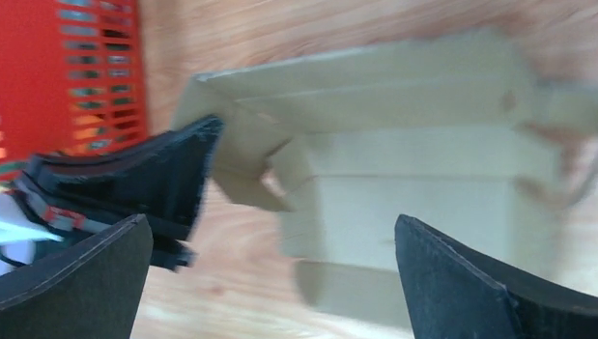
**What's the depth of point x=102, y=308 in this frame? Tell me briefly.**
Roughly 10.5 centimetres.

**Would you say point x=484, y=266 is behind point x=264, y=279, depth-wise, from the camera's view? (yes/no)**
no

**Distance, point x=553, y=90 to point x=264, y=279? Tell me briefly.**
Somewhere around 33.2 centimetres.

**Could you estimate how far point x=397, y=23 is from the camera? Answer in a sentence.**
Point x=397, y=23 sits about 34.5 centimetres away.

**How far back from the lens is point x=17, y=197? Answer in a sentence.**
The camera is 21.5 centimetres from point x=17, y=197.

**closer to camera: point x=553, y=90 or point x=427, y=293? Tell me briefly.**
Should be point x=427, y=293.

